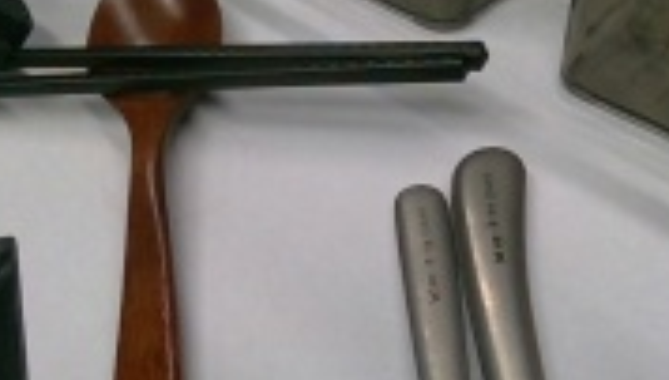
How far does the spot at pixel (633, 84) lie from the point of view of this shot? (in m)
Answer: I'd say 0.214 meters.
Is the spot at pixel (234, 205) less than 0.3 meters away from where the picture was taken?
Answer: yes
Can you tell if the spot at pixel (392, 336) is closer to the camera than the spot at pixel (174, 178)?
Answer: yes
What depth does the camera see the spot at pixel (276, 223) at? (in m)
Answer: I'd say 0.204 meters.
